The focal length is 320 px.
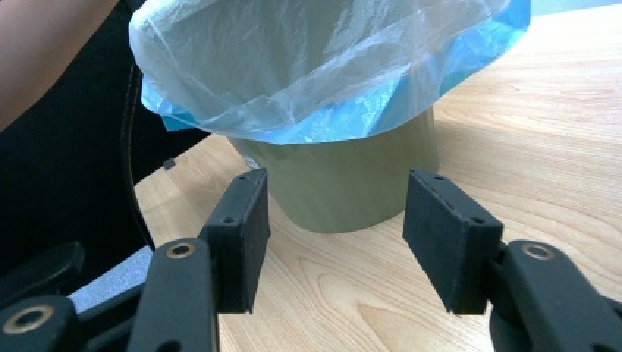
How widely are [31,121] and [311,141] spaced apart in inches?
47.93

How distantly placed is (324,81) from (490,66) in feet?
1.072

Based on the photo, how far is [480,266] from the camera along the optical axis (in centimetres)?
7.4

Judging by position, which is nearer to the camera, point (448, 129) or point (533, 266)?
point (533, 266)

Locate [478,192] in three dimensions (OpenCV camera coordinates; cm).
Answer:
(12.9, 1.3, 24.4)

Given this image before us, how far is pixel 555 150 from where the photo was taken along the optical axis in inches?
9.65

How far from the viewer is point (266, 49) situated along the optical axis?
0.541ft

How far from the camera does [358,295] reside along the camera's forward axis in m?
0.214

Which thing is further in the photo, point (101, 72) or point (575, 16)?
point (101, 72)

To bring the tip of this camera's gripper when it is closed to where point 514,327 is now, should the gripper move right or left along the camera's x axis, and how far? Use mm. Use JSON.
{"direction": "right", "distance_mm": 33}

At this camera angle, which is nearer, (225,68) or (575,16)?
(225,68)

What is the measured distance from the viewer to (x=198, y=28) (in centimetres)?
16.4

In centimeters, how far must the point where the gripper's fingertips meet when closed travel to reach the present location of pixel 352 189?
13.1

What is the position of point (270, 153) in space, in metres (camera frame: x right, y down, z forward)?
(-0.029, -0.016, 0.234)

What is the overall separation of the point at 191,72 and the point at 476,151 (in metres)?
0.240

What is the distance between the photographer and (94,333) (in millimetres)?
60

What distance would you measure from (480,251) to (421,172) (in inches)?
1.41

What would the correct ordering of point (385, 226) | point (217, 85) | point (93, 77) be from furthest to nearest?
point (93, 77)
point (385, 226)
point (217, 85)

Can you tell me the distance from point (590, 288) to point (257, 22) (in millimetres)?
159

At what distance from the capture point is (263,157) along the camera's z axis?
242 mm

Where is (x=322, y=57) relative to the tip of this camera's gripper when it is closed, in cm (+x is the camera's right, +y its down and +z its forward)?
(-0.3, -6.8, 5.5)

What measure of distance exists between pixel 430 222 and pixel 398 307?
0.423 ft

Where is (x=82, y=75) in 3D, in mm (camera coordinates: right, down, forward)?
(-748, -330, 1042)

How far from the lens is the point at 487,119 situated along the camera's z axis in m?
0.313

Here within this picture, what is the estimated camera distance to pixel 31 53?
28.5cm

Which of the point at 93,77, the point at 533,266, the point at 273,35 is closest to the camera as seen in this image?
the point at 533,266

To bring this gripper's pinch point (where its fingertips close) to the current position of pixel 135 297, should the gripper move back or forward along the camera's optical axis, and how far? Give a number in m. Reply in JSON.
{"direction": "back", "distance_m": 0.048}
